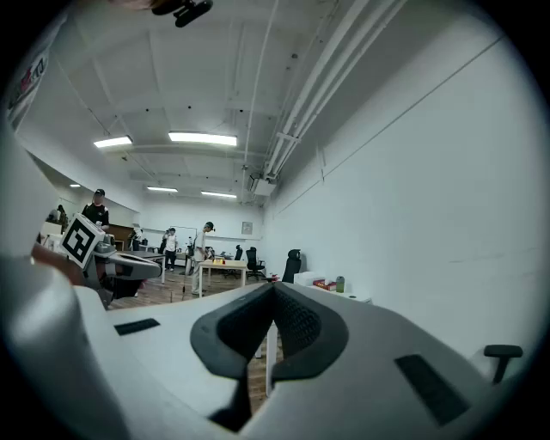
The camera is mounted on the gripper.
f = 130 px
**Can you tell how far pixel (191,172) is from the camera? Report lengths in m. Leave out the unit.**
3.92

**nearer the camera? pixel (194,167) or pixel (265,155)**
pixel (265,155)

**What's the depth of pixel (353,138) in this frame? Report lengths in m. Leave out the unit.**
1.19

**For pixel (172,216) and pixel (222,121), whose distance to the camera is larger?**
pixel (172,216)

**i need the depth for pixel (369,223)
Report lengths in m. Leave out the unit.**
1.01

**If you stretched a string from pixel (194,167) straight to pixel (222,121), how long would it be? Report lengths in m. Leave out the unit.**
1.99

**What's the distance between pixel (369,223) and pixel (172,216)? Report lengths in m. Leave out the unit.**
6.30

